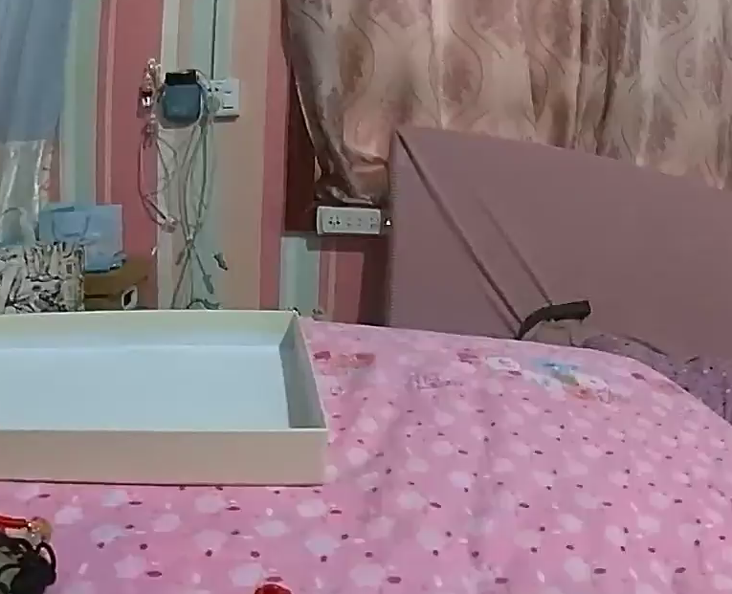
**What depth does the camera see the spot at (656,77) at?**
Around 1.42 metres.

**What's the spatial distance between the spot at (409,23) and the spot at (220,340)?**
My estimate is 1.05 metres.

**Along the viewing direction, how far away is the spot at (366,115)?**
Roughly 1.32 metres.

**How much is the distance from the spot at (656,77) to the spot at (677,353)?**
It's about 0.75 metres.

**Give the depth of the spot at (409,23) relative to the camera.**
The depth is 1.28 metres.

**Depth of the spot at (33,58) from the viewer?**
Approximately 1.11 metres.

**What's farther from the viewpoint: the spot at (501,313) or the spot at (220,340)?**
The spot at (501,313), by depth.

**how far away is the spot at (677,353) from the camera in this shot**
Estimated at 1.40 metres.

